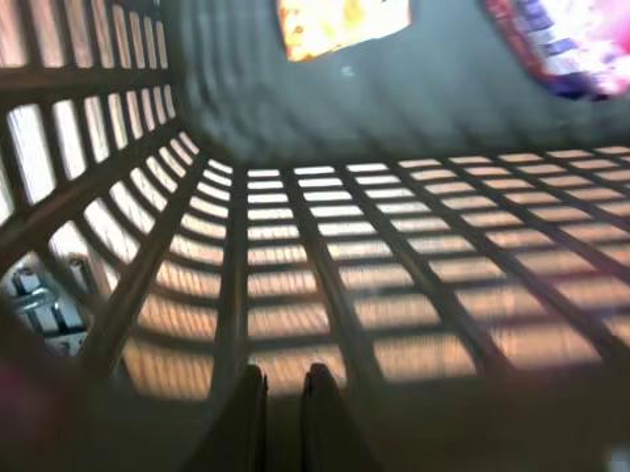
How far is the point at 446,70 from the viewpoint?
0.313 meters

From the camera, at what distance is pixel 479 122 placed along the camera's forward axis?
328 mm

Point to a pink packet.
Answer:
[604, 46]

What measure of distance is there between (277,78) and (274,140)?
44 mm

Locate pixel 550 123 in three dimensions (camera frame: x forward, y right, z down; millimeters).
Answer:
(336, 176, -85)

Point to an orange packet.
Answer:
(341,25)

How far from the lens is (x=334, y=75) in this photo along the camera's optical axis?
12.00 inches

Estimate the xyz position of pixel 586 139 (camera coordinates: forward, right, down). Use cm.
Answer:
(34.1, 20.5, -7.3)

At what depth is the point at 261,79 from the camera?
0.300m

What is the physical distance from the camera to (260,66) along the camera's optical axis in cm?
29.7

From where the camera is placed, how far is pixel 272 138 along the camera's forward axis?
0.312 meters

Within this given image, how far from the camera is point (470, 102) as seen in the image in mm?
322

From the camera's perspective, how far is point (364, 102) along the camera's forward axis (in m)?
0.314
